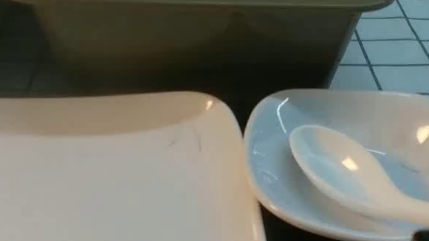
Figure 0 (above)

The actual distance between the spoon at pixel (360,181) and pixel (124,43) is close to 152 mm.
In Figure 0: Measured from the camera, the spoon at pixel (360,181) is 356 mm away.
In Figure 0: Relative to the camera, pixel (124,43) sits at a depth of 382 mm.
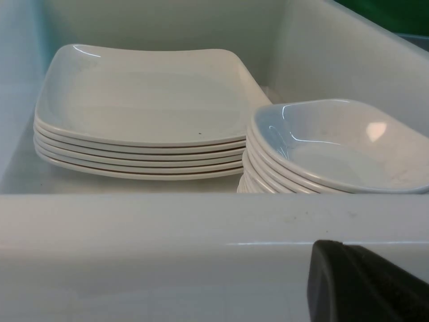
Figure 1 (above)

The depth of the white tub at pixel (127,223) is 119 mm.
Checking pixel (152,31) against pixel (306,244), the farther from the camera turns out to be pixel (152,31).
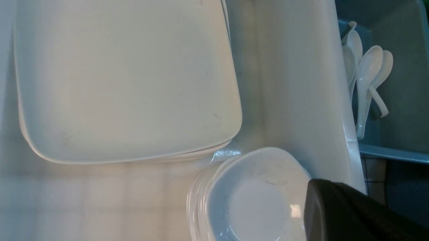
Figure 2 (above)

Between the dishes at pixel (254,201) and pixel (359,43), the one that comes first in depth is the dishes at pixel (254,201).
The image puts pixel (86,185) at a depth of 354 mm.
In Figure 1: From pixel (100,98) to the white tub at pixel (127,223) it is 346 mm.
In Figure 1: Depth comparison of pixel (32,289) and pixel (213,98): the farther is pixel (213,98).
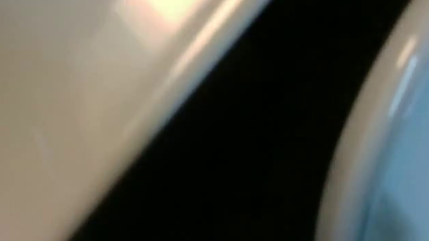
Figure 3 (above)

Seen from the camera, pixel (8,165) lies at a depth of 77 mm.
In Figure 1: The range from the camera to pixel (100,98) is 438 mm.
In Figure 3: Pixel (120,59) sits 79 mm from the camera.
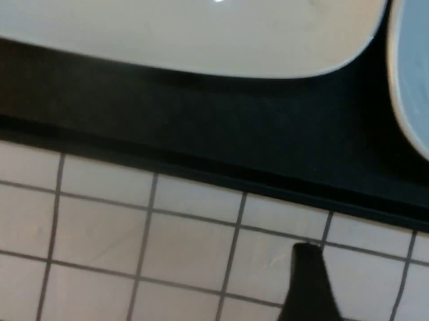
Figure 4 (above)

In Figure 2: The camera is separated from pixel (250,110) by 449 mm.
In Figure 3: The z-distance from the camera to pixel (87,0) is 74 mm.
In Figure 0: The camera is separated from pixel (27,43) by 497 mm.
